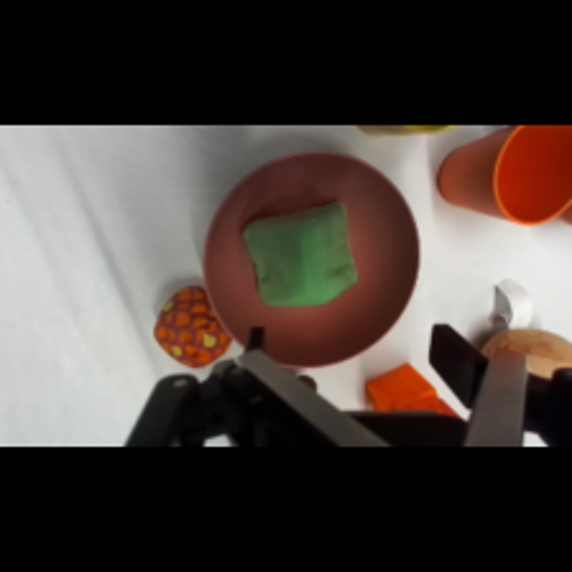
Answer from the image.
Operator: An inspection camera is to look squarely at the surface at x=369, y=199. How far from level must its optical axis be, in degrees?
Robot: 26
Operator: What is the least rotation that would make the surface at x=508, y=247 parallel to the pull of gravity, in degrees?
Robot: 90
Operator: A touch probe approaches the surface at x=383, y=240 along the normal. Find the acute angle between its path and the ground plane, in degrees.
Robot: 29
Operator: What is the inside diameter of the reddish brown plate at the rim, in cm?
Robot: 16.5
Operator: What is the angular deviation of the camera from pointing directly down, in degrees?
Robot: 18
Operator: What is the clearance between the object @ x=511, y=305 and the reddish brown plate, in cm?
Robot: 14.2
